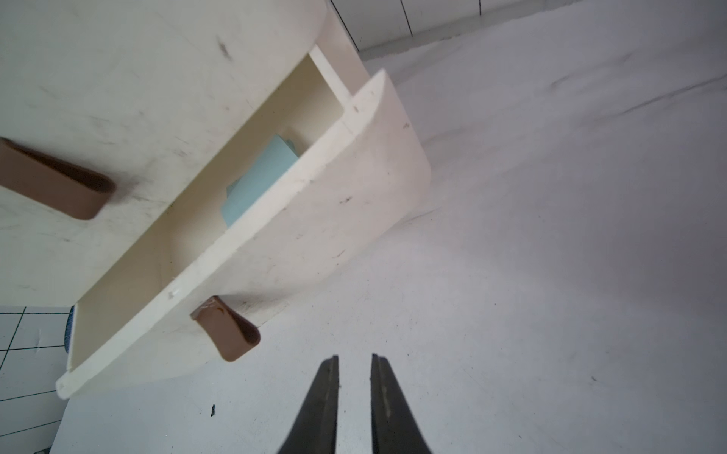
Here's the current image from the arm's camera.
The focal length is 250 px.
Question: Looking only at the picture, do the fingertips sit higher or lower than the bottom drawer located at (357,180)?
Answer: Lower

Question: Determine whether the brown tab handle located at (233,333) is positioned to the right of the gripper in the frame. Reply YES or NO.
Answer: NO

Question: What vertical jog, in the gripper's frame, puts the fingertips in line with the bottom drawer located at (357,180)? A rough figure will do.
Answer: 0.05 m up

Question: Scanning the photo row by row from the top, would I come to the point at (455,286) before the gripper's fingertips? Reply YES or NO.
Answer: YES

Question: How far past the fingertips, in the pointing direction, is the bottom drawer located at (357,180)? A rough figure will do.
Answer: Approx. 0.05 m

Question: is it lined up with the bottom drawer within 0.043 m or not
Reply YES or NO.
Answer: NO

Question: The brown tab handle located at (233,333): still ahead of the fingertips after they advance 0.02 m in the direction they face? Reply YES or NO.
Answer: YES

